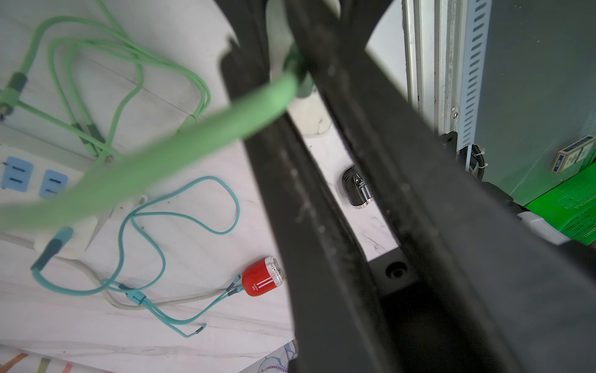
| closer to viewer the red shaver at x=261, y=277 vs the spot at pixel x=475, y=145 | The red shaver at x=261, y=277 |
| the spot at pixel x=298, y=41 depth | 6.1cm |
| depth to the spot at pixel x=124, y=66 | 20.1cm |
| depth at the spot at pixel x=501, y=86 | 36.5cm |
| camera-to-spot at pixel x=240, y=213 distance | 32.3cm |
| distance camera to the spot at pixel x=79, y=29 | 18.1cm |
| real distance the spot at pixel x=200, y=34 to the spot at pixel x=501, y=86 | 47.5cm |
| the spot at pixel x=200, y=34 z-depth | 20.6cm |
